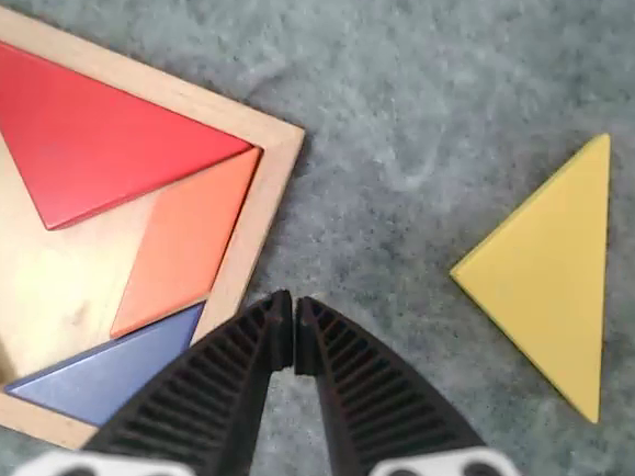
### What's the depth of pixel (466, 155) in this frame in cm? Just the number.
17

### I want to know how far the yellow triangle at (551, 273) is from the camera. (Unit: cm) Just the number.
16

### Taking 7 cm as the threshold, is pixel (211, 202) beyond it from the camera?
yes

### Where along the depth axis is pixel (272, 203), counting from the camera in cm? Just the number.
16

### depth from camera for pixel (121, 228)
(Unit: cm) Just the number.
16

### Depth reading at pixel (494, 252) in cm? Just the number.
16

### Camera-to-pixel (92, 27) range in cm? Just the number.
16

